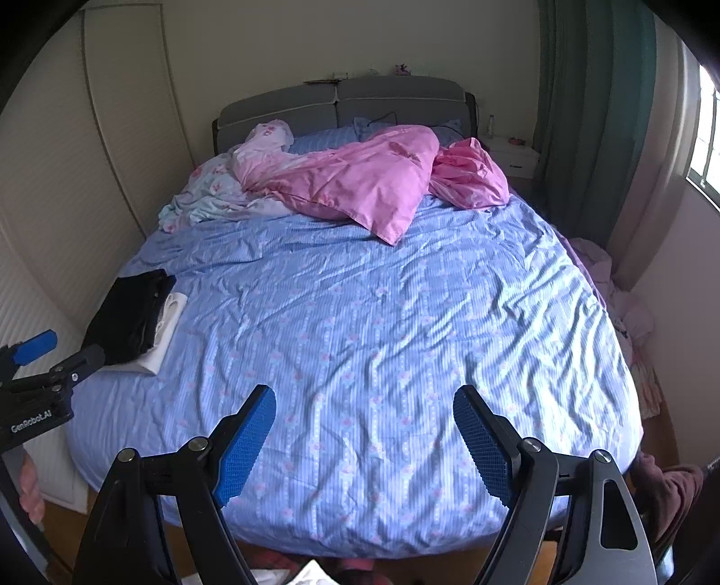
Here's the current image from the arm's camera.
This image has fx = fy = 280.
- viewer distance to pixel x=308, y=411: 46.3 cm
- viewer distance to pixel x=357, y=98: 143.4 cm
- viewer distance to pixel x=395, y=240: 71.6 cm
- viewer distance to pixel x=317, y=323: 57.7 cm
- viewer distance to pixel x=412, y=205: 74.7 cm
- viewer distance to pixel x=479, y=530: 34.0 cm
